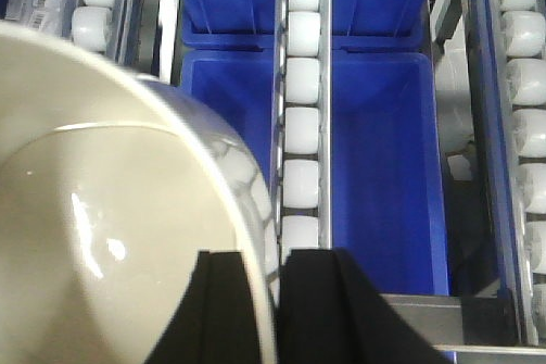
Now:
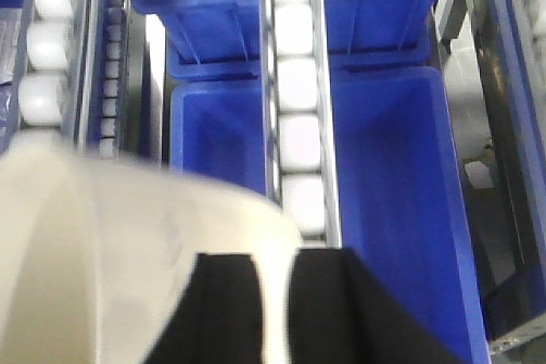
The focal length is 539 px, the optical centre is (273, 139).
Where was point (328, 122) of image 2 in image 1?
[327, 65]
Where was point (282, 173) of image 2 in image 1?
[287, 102]
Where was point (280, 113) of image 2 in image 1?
[288, 55]
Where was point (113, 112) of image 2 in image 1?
hidden
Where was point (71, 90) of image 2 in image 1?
[114, 24]
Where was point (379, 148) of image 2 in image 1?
[369, 128]
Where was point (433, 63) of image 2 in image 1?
[424, 51]
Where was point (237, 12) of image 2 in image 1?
out of view
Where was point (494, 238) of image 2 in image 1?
[469, 226]
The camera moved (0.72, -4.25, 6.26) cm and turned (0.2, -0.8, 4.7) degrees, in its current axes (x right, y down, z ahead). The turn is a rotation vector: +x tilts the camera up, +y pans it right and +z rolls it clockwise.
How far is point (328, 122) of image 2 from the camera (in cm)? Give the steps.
Match in image 1: (327, 65)
Lens distortion: small
With the camera's turn undone = (327, 65) rotated by (-0.2, 0.8, -4.7) degrees = (328, 62)
Shift in y = 62 - 122 = -60 px
Pixels from centre = 62 - 139 = -77 px
Depth = (focal length × move down - pixels from centre × move ahead) / shift = (539 × (-4.25) - (-77) × 6.26) / (-60) = (-2290.75 - (-482.02)) / (-60) = -1808.73 / (-60) = 30.1 cm
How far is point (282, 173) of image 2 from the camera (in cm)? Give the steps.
Match in image 1: (287, 102)
Lens distortion: small
With the camera's turn undone = (287, 102) rotated by (-0.2, 0.8, -4.7) degrees = (292, 103)
Shift in y = 103 - 173 = -70 px
Pixels from centre = 103 - 139 = -36 px
Depth = (focal length × move down - pixels from centre × move ahead) / shift = (539 × (-4.25) - (-36) × 6.26) / (-70) = (-2290.75 - (-225.36)) / (-70) = -2065.39 / (-70) = 29.5 cm
